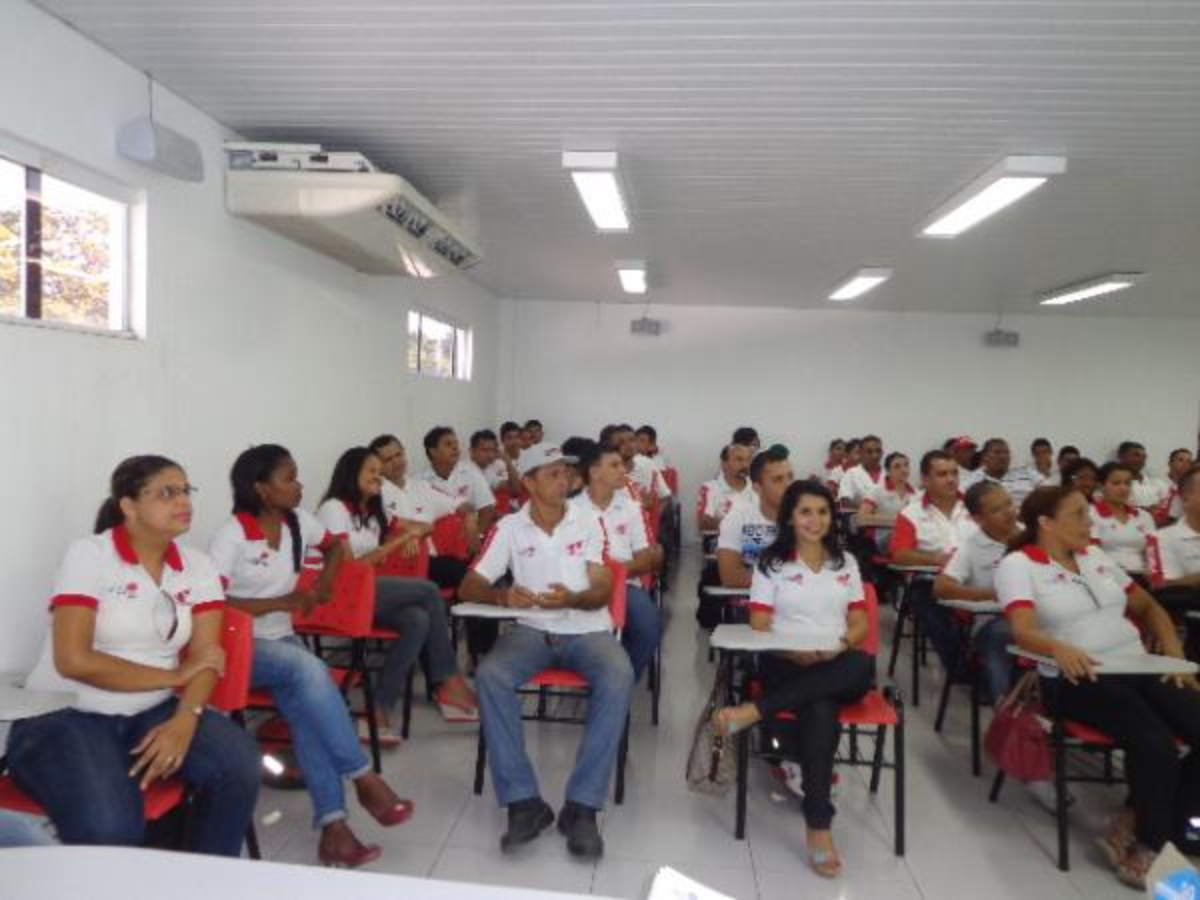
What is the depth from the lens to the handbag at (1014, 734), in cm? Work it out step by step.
Edge pixels: (1026, 672), (1041, 781)
Real size parallel to the image plane ≈ 39.4 cm
Apparent size = √((1041 - 1026)² + (781 - 672)²) = 110 px
Focal length ≈ 820 px
Distance = focal length × real size / apparent size = 820 × 39.4 / 110 = 293.7 cm
